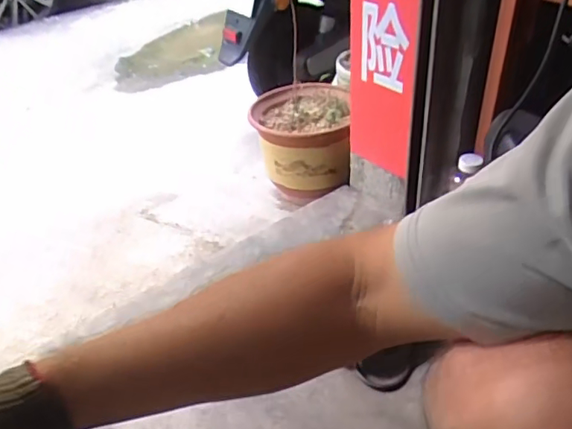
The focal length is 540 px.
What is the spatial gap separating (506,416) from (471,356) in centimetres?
4.4

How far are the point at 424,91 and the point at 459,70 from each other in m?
0.08

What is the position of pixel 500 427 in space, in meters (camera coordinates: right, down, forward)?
(0.116, 0.115, 0.290)

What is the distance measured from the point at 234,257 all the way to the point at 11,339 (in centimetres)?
44.4

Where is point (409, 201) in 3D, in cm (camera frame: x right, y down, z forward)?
(27.3, -2.9, 118.8)

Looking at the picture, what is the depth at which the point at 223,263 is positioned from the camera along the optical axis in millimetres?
1127

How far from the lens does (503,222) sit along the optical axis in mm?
289

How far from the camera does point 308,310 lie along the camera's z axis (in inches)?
14.59

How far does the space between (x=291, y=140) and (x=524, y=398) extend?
103.7 cm

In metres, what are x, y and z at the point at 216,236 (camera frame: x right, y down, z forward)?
(-0.179, 0.057, 1.380)

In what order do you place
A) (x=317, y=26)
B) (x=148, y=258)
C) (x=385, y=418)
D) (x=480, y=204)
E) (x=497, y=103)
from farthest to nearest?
(x=317, y=26) > (x=148, y=258) > (x=497, y=103) > (x=385, y=418) > (x=480, y=204)

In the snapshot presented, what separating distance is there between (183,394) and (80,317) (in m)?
0.72

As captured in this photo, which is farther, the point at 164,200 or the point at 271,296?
the point at 164,200

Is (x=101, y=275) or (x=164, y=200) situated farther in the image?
(x=164, y=200)

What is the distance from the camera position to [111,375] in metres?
0.36

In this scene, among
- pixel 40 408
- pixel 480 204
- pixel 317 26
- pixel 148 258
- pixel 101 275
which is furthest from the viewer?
pixel 317 26

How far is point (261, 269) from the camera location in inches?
14.39

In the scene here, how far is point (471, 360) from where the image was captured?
12.79 inches

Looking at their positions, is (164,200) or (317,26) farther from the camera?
(317,26)

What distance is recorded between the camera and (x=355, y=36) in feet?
4.44

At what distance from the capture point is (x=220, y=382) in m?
0.38

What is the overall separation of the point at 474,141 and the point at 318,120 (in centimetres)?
48.1

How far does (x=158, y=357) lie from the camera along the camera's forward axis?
0.36 meters
